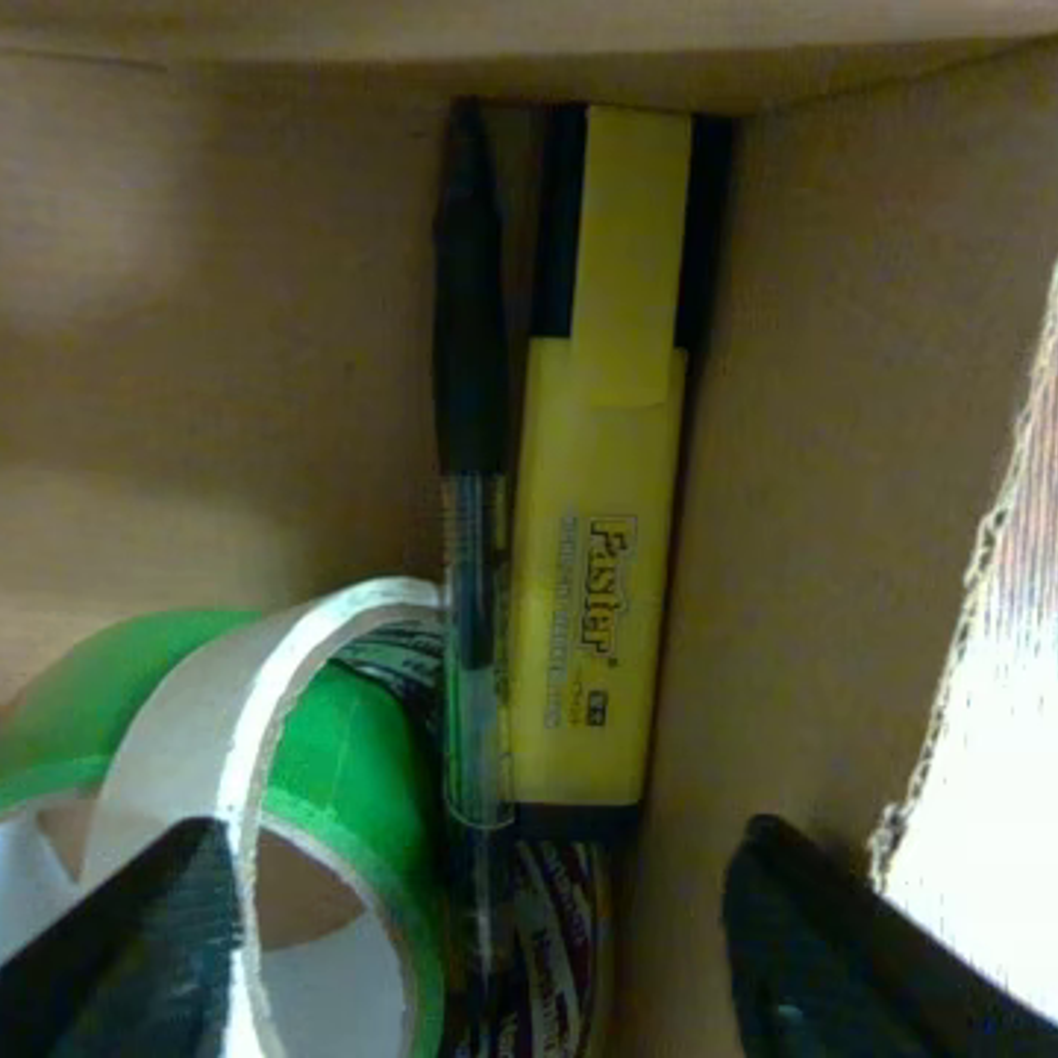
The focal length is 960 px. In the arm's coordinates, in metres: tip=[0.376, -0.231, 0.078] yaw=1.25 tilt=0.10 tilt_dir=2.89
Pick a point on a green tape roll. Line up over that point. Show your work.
Green tape roll: at (351, 777)
Spot straight below the gripper: (496, 616)
Error right in the picture ≈ -0.021 m
Error up in the picture ≈ -0.017 m
Picture right, in the arm's axes = (cos(yaw), sin(yaw)) = (cos(1.25), sin(1.25)) = (0.315, 0.949)
Picture up, in the arm's axes = (-sin(yaw), cos(yaw)) = (-0.949, 0.315)
Move = error right * picture right + error up * picture up = -0.021 * (0.315, 0.949) + (-0.017) * (-0.949, 0.315) = (0.010, -0.025) m
Goal = tip + move = (0.376, -0.231) + (0.010, -0.025) = (0.386, -0.256) m
Distance to move = sqrt(0.010^2 + (-0.025)^2) = 0.027 m
Already lined up (within 0.02 m)? 0.027 >= 0.02, so no
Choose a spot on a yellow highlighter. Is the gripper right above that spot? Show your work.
Yellow highlighter: at (624, 157)
Spot straight below the gripper: (496, 616)
Error right in the picture ≈ 0.017 m
Error up in the picture ≈ 0.068 m
Picture right, in the arm's axes = (cos(yaw), sin(yaw)) = (cos(1.25), sin(1.25)) = (0.315, 0.949)
Picture up, in the arm's axes = (-sin(yaw), cos(yaw)) = (-0.949, 0.315)
Move = error right * picture right + error up * picture up = 0.017 * (0.315, 0.949) + 0.068 * (-0.949, 0.315) = (-0.059, 0.038) m
Goal = tip + move = (0.376, -0.231) + (-0.059, 0.038) = (0.317, -0.193) m
Distance to move = sqrt((-0.059)^2 + 0.038^2) = 0.070 m
Lined up (within 0.02 m)? 0.070 >= 0.02, so no
